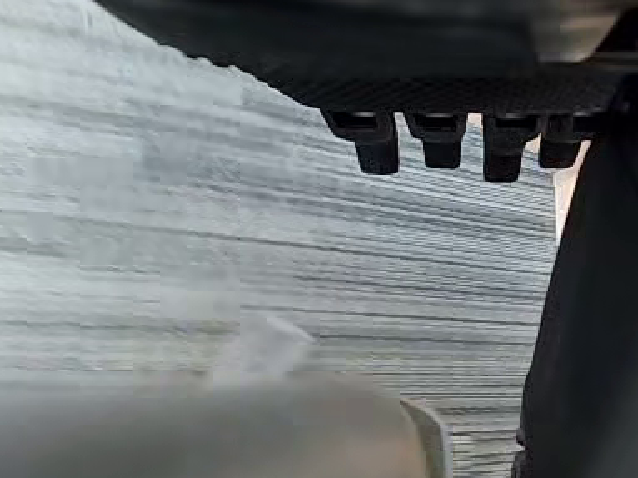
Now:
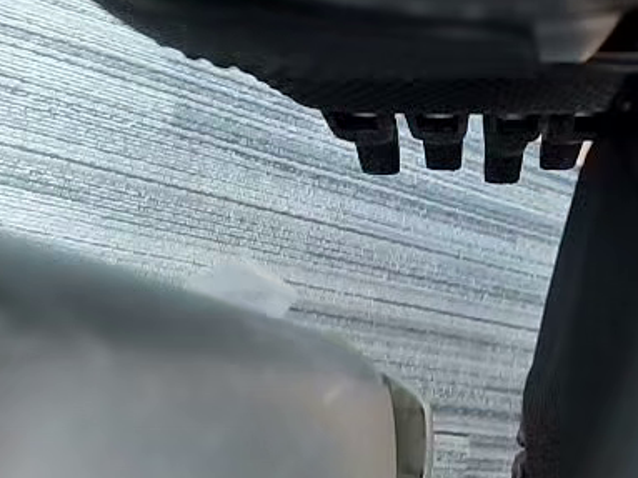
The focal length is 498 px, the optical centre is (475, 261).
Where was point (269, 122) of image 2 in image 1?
[241, 153]
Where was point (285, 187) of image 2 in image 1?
[263, 215]
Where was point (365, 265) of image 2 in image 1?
[351, 282]
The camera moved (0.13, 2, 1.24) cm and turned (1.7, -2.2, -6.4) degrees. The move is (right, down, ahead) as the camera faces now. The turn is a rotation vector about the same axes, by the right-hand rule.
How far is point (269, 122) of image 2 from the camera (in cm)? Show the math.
Match in image 1: (241, 153)
Lens distortion: small
Corrected for the turn = (241, 153) rotated by (-1.7, 2.2, 6.4) degrees = (278, 146)
Parallax in y = 146 - 122 = 24 px
Pixels from centre = 146 - 261 = -115 px
Depth = (focal length * move down - pixels from centre * move ahead) / parallax = (498 * 2 - (-115) * 1.24) / 24 = (996 - (-142.6)) / 24 = 1138.6 / 24 = 47.4 cm
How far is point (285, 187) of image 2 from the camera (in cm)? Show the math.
Match in image 1: (263, 215)
Lens distortion: small
Corrected for the turn = (263, 215) rotated by (-1.7, 2.2, 6.4) degrees = (291, 209)
Parallax in y = 209 - 187 = 22 px
Pixels from centre = 209 - 261 = -52 px
Depth = (focal length * move down - pixels from centre * move ahead) / parallax = (498 * 2 - (-52) * 1.24) / 22 = (996 - (-64.48)) / 22 = 1060.48 / 22 = 48.2 cm
